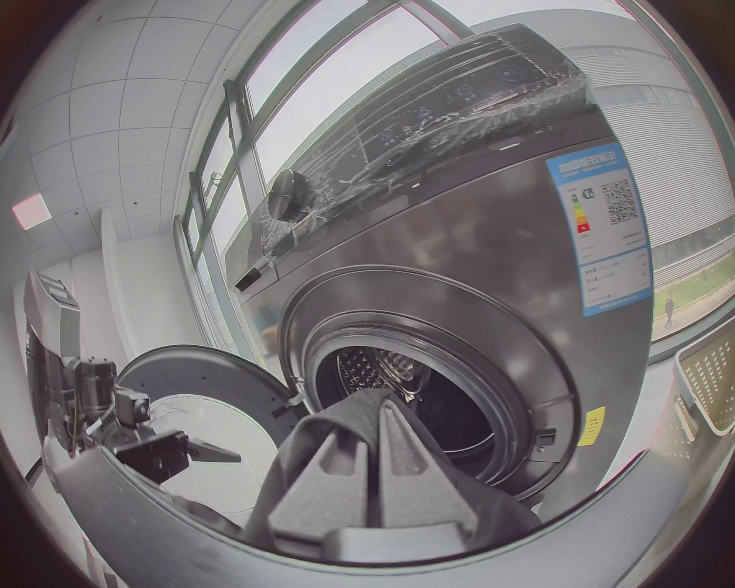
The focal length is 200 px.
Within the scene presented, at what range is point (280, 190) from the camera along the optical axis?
0.204 meters

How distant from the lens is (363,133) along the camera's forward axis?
0.475 ft

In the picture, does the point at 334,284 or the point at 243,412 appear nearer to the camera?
the point at 334,284

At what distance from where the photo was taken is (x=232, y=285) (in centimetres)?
35.7

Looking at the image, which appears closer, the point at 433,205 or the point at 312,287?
the point at 433,205

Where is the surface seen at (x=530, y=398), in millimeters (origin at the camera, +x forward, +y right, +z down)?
(138, 151, 96)

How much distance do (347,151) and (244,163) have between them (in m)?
1.615

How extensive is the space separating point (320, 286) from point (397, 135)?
171mm

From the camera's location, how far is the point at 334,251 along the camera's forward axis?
19.8cm

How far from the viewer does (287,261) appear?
24.1cm

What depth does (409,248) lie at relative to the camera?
15.7cm

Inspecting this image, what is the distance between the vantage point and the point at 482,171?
109mm

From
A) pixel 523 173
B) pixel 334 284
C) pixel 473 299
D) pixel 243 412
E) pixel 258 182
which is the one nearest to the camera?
pixel 523 173

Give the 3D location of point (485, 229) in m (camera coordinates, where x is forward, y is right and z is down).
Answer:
(0.121, 0.082, -0.045)

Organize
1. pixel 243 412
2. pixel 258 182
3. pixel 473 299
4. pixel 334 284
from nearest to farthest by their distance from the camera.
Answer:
pixel 473 299 → pixel 334 284 → pixel 243 412 → pixel 258 182

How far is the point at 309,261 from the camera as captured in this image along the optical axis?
8.73 inches

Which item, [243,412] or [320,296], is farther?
[243,412]

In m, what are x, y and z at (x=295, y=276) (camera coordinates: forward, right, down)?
(0.244, -0.092, -0.023)

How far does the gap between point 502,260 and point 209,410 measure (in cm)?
45.6

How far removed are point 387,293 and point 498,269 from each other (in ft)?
0.320

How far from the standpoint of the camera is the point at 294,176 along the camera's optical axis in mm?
191

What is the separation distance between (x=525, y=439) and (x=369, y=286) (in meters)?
0.238

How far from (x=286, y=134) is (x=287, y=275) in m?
1.342
